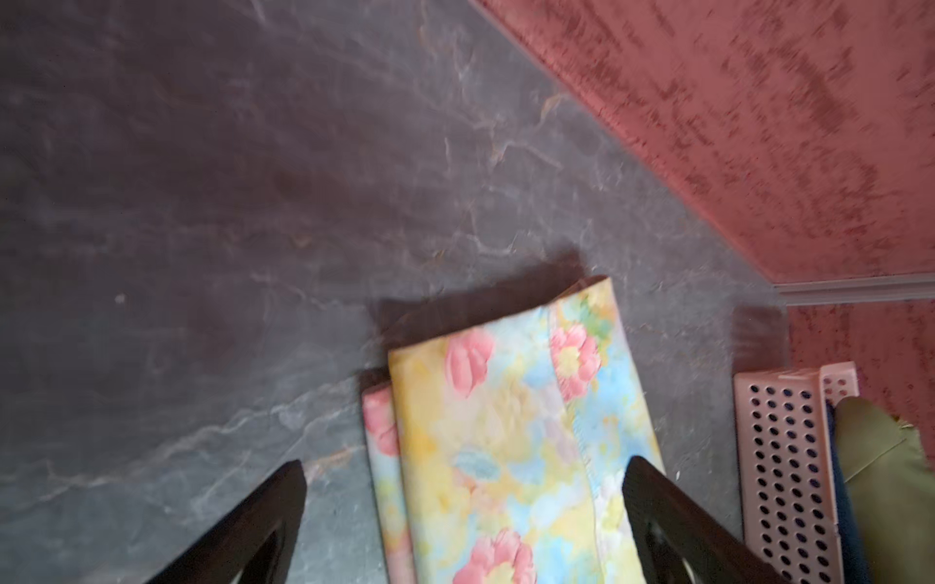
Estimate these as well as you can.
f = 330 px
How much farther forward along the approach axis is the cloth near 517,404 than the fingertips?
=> Around 7.4 centimeters.
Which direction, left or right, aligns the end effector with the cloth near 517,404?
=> Right.
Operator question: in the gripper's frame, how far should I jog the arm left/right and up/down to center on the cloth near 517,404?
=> Right 3.0 centimeters, down 4.8 centimeters.
